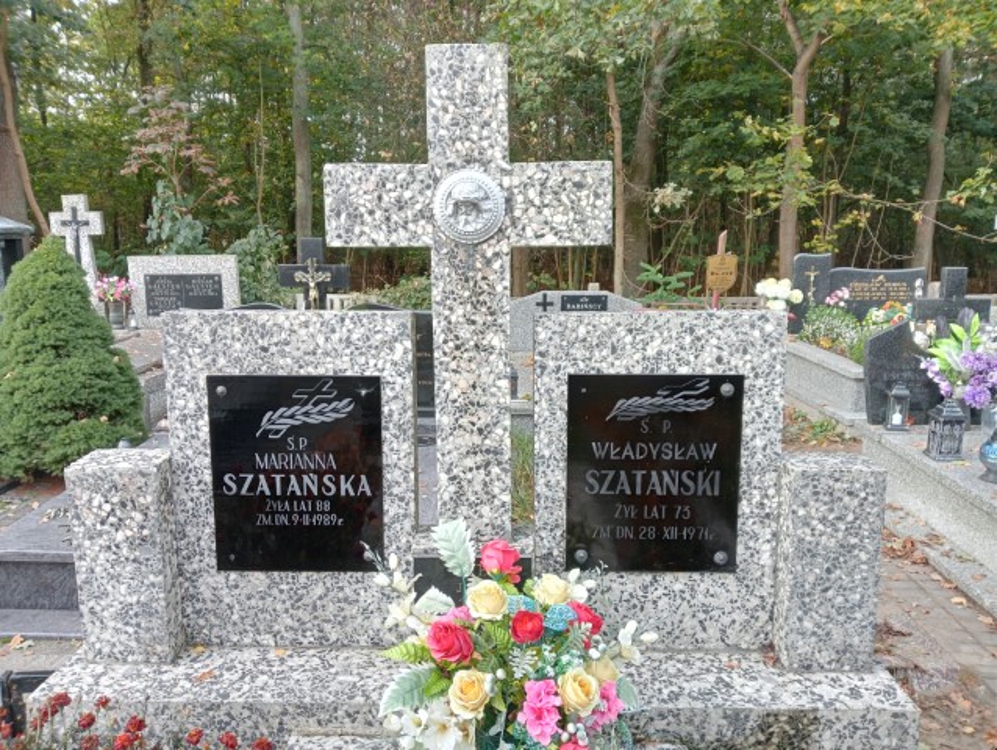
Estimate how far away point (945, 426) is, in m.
3.997
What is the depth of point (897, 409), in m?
4.618
